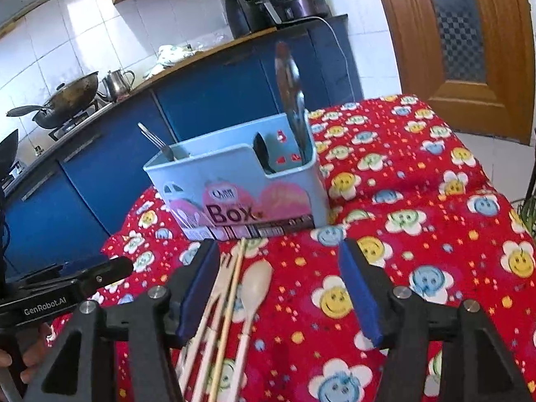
In a depth image where larger numbers mean farther from the camera, which would have the smaller value, the chopstick at <216, 375> or the beige spoon at <257, 276>?
[a] the beige spoon
[b] the chopstick
Answer: [b]
If the camera's view of one object were obstructed by the other after lining them up, which would be doing the obstructing, the chopstick at <216, 375> or the beige spoon at <257, 276>?
[a] the beige spoon
[b] the chopstick
Answer: [b]
After rotating the image 180 degrees, would the chopstick at <216, 375> be shown higher than the beige spoon at <257, 276>?
[a] no
[b] yes
Answer: [b]
